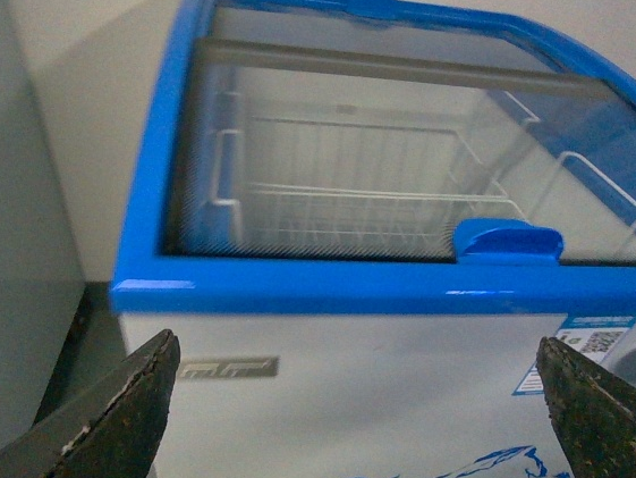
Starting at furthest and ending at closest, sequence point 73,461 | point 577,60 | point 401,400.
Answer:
point 577,60
point 401,400
point 73,461

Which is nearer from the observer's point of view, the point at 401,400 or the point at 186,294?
the point at 186,294

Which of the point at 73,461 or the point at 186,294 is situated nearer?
the point at 73,461

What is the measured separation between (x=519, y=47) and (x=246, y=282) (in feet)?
2.174

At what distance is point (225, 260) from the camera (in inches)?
10.81

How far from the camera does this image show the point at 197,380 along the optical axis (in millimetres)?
310

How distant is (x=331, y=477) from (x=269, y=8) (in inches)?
24.46

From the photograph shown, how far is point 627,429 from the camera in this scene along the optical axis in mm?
74

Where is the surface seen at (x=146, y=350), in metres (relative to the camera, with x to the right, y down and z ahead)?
(-0.034, 0.022, 0.088)

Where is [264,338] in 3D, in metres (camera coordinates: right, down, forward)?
(-0.034, 0.065, 0.291)

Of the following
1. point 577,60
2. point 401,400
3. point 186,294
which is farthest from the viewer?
point 577,60

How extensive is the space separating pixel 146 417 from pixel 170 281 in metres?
0.182

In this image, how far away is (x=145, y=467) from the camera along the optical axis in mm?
84

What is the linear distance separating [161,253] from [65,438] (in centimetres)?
21.5

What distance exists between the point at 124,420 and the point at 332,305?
0.206m

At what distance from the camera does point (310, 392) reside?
1.102ft

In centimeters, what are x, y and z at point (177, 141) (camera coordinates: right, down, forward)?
(-10.6, -7.4, 34.4)

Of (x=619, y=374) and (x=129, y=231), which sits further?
(x=619, y=374)

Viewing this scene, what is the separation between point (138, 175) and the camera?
0.305 meters

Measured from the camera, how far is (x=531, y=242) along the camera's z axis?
0.326m

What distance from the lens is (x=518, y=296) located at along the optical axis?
304mm

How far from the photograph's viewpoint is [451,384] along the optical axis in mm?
360

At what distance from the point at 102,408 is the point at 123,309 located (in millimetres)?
201
